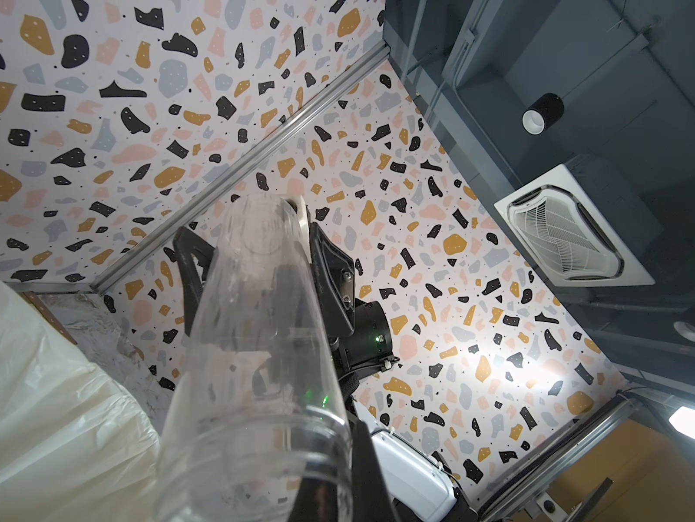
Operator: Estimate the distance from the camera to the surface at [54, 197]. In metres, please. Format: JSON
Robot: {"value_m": 0.489}
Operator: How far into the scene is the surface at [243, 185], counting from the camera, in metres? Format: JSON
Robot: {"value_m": 0.765}
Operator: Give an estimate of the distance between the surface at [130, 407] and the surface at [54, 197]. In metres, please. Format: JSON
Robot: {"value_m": 0.457}
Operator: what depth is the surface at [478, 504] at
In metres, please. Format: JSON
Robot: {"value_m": 0.724}
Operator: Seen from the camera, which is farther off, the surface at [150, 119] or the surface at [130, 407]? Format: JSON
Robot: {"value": "surface at [150, 119]"}
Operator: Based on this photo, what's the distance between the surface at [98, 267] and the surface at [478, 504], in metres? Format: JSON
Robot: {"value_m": 1.083}
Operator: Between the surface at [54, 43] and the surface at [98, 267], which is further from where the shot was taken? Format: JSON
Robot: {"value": "surface at [98, 267]"}
